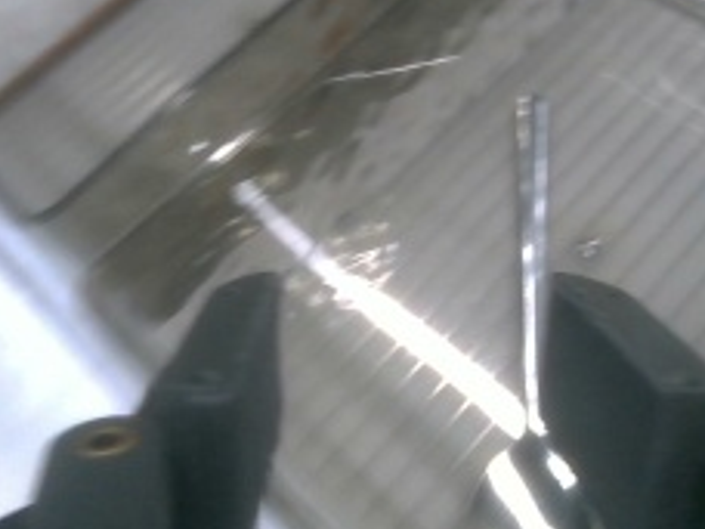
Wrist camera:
- Any idea how far the spoon at pixel x=530, y=502 is from the spot at pixel x=499, y=477, in centimetres?
- The segment joining the spoon at pixel x=530, y=502 and the spot at pixel x=499, y=477 has a length of 1.2 cm.
- From where this photo was taken, how far away is the spot at pixel x=675, y=320, in centimetres?
- From the look of it, the spot at pixel x=675, y=320 is 22.1 cm from the camera.
- Tell me which of the spot at pixel x=499, y=477 and the spot at pixel x=75, y=109 is more distant from the lens.
- When the spot at pixel x=499, y=477 and the spot at pixel x=75, y=109 are compared by camera distance, the farther is the spot at pixel x=75, y=109.
- Does the spot at pixel x=17, y=295 or the spoon at pixel x=530, y=502 sit farther from the camera?
- Of the spot at pixel x=17, y=295 and the spoon at pixel x=530, y=502, the one with the larger depth is the spot at pixel x=17, y=295.
- Between the spot at pixel x=360, y=351 and the spot at pixel x=174, y=143, which is further from where the shot was taken?
- Between the spot at pixel x=174, y=143 and the spot at pixel x=360, y=351, the more distant from the lens is the spot at pixel x=360, y=351.
- depth of the spot at pixel x=307, y=443
Give it in centimetres.
- Relative to the camera, the spot at pixel x=307, y=443 sits at a depth of 21.9 cm.
- Distance, the spot at pixel x=75, y=109 to the spot at pixel x=17, y=295, in centimetres?
- The estimated distance from the spot at pixel x=17, y=295 to the spot at pixel x=75, y=109 is 9.0 cm.
